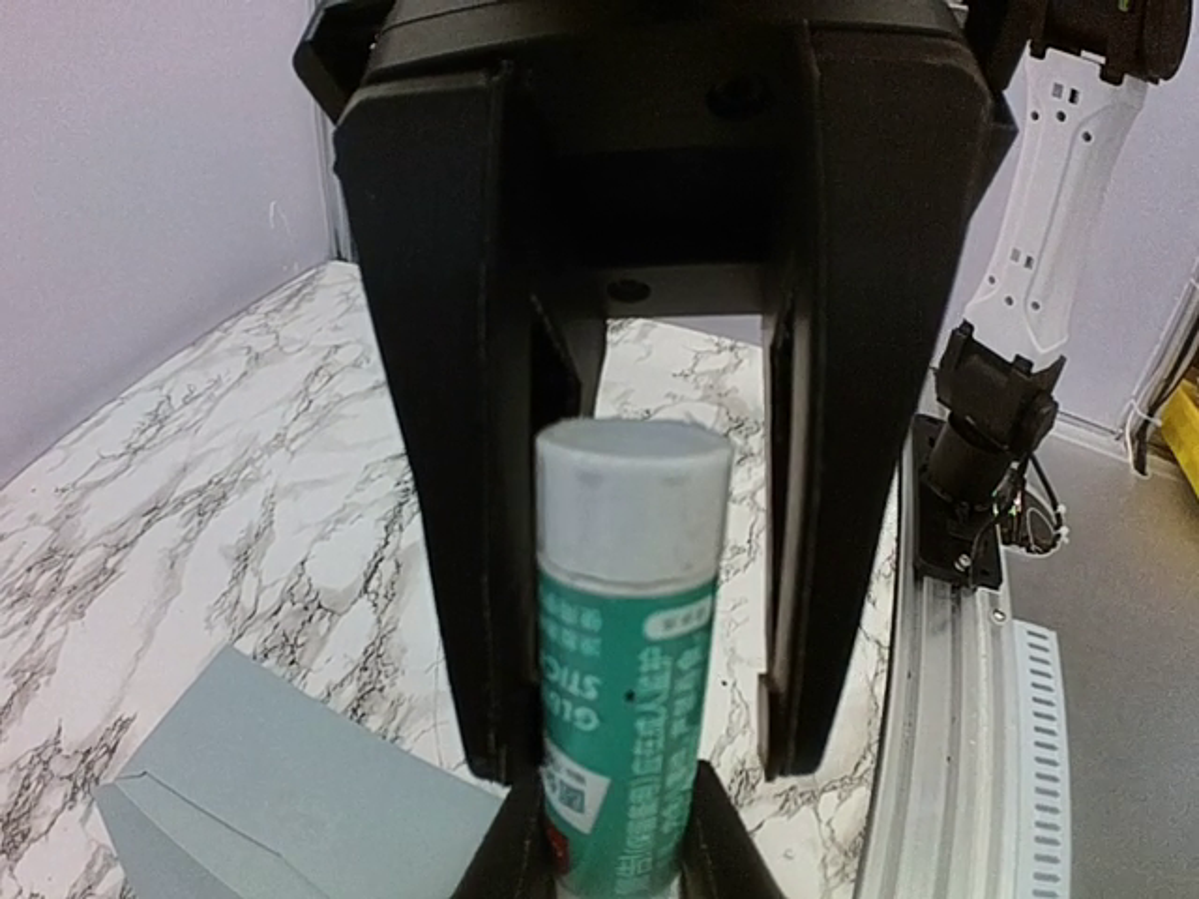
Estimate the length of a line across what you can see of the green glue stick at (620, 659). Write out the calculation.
Physical size: about 1.7 cm
Endpoints: (540, 659), (707, 659)
Size in the image = 707 - 540 = 167 px
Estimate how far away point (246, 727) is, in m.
0.28
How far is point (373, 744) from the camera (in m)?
0.28
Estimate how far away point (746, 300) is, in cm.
10.7
